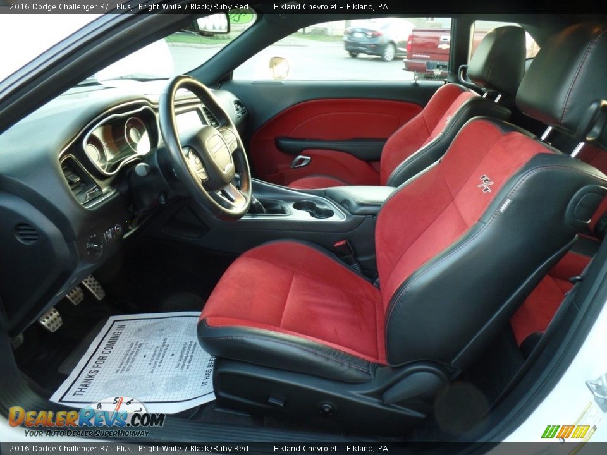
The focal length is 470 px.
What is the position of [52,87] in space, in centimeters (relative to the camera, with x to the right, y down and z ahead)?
(-49, -27, 91)

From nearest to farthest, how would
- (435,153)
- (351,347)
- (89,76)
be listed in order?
1. (89,76)
2. (351,347)
3. (435,153)

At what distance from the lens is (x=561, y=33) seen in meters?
1.09

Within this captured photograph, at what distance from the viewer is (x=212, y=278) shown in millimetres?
1945

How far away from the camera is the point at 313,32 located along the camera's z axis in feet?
8.53

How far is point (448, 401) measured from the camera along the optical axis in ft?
4.63

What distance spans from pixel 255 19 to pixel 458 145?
1.59 metres

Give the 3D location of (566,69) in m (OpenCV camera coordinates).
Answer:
(0.56, -0.34, 1.00)

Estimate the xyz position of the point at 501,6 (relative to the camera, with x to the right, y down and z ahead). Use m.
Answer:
(1.01, -1.13, 2.37)

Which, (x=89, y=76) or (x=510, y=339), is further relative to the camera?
(x=510, y=339)

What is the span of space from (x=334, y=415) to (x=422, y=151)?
125 centimetres

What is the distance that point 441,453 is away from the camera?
3.97 ft

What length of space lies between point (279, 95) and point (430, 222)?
1924 mm

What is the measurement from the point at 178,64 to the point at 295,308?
166 cm

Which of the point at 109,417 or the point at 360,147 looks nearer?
the point at 109,417

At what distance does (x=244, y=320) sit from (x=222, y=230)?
0.68 metres

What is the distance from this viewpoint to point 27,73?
0.88m

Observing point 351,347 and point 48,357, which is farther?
point 48,357

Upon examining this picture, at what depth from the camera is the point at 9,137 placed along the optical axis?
1.15 meters

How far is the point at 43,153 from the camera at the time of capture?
114 centimetres

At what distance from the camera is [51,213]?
1.14 metres

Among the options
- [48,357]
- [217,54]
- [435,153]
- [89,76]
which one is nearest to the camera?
[89,76]

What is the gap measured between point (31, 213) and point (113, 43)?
48 centimetres
